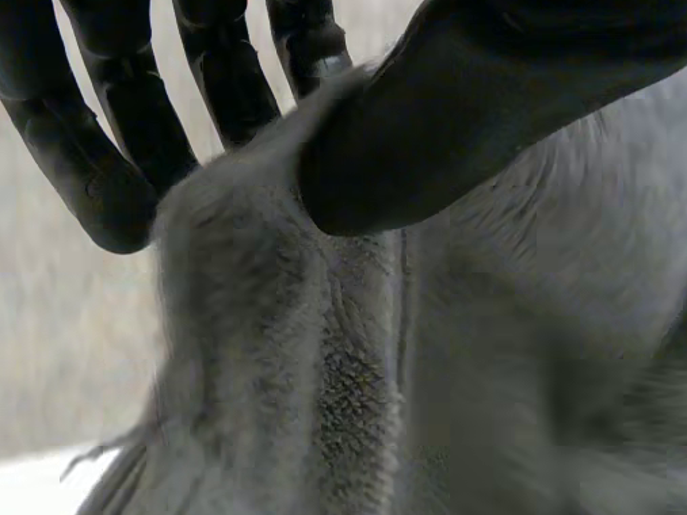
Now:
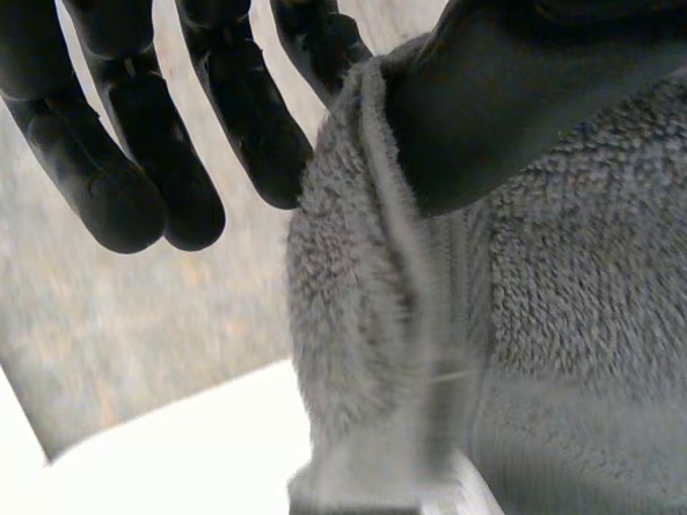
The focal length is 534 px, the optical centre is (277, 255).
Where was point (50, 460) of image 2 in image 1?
out of view
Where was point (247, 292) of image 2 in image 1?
[15, 373]
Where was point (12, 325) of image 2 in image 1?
out of view
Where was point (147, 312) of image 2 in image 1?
out of view
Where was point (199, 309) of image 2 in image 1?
out of view
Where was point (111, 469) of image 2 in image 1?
out of view
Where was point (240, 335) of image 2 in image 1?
out of view
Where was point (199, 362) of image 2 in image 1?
out of view
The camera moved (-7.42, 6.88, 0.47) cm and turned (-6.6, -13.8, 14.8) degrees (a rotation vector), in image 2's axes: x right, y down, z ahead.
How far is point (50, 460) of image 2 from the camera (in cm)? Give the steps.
Match in image 1: out of view, so can't triangulate
Depth ~ 64.9 cm
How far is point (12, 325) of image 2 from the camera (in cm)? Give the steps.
Match in image 1: out of view, so can't triangulate
Depth ~ 64.2 cm
